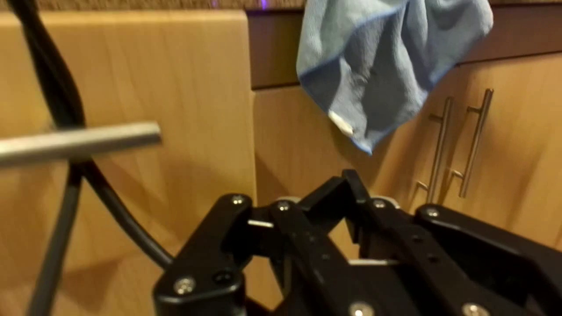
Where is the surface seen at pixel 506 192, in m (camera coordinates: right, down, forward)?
(0.508, 0.078, 0.733)

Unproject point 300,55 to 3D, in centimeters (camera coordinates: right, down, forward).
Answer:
(1.8, -11.1, 34.5)

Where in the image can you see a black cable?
[61, 83]

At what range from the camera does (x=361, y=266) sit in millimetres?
89

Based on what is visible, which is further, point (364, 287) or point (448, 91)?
point (448, 91)

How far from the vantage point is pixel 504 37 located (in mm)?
530

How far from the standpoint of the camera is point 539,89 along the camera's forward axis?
62.7cm

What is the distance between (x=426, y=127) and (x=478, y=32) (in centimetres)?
17.8

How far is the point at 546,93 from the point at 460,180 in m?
0.247

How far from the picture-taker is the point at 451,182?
2.047 ft

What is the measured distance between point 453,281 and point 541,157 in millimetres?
860

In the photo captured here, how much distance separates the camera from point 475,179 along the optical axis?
65.8 centimetres

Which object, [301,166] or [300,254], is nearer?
[300,254]

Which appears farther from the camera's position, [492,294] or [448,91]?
[448,91]

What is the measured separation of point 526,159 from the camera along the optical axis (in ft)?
2.332

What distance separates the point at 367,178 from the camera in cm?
52.4

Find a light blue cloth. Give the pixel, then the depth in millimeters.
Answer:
(377,74), 404 millimeters

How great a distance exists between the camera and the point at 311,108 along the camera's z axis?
42.5cm

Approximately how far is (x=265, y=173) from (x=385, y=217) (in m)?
0.324
